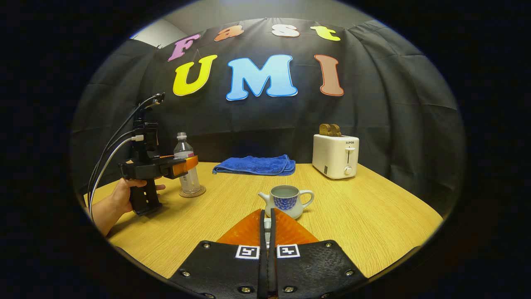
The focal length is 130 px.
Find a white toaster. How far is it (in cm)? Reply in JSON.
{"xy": [336, 150], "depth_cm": 38.5}
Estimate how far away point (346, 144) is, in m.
0.37
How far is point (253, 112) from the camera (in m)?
0.60
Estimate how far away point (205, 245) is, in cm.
6.0
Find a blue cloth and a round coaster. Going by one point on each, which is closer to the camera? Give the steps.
Blue cloth: pixel (249, 165), depth ≈ 53.5 cm
Round coaster: pixel (201, 191), depth ≈ 34.6 cm
Comparison: 34.6 < 53.5
Closer: round coaster
